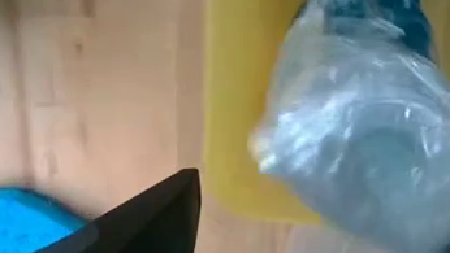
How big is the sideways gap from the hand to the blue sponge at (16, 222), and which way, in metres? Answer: Approximately 0.16 metres left.
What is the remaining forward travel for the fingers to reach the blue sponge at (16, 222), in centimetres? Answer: Approx. 11 centimetres.
